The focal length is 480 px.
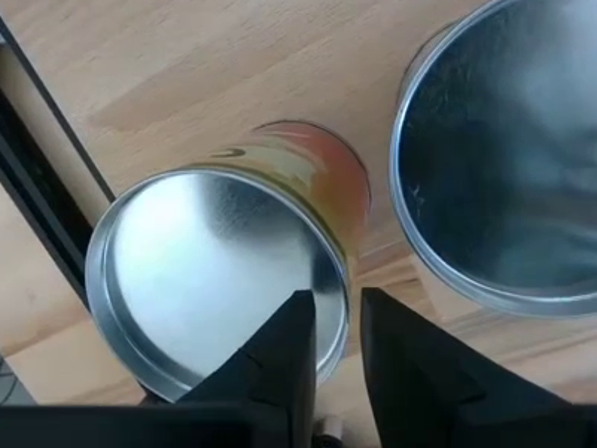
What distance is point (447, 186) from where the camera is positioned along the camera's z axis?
100 millimetres

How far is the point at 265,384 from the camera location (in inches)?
2.49

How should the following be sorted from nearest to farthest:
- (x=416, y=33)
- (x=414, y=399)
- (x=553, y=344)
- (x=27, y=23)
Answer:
(x=414, y=399), (x=416, y=33), (x=27, y=23), (x=553, y=344)

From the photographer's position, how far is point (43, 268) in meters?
0.299

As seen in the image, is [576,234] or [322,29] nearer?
[576,234]

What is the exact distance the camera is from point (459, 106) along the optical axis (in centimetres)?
9.5

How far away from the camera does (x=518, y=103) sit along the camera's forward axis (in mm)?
93

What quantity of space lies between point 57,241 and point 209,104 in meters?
0.135

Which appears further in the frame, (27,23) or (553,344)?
(553,344)

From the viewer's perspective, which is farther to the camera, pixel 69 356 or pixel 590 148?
pixel 69 356

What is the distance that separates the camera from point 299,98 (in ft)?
0.650

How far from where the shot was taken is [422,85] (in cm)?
9.5

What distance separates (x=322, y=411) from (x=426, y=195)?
233 mm

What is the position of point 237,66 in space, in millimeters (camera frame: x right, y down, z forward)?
(-25, -65, 198)

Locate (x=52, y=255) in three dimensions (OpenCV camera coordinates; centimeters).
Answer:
(-14.1, 1.8, 27.3)

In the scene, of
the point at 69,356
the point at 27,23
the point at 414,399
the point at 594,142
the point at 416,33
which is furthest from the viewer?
the point at 69,356

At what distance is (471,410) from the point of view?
2.26 inches

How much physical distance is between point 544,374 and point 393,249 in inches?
4.27

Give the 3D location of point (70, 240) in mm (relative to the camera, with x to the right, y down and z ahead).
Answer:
(-130, 9, 271)

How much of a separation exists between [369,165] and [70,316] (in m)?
0.221

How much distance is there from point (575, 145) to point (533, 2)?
0.091 ft

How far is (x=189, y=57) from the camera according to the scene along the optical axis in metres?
0.201
